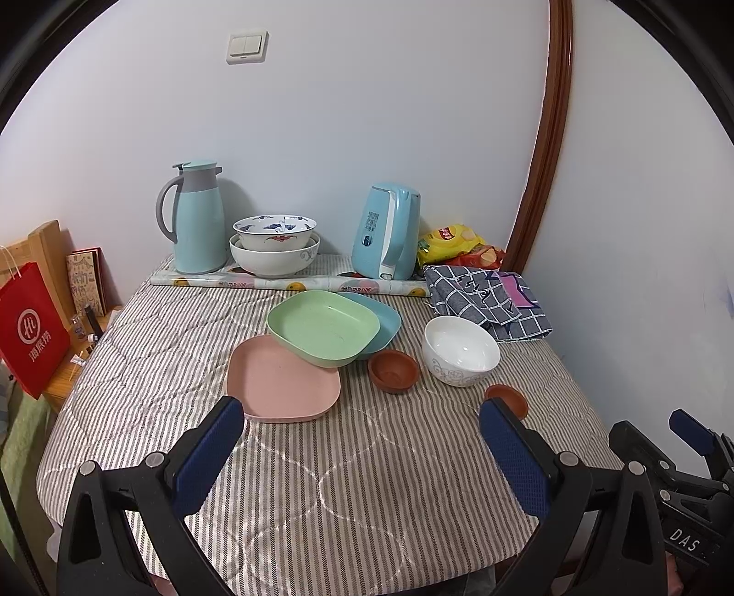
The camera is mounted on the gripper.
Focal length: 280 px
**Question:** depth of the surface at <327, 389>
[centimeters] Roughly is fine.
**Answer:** 35 cm

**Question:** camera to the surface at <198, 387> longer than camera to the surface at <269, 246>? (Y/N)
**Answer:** N

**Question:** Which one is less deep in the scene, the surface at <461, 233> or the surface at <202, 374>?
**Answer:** The surface at <202, 374>

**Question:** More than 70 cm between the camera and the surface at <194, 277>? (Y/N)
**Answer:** N

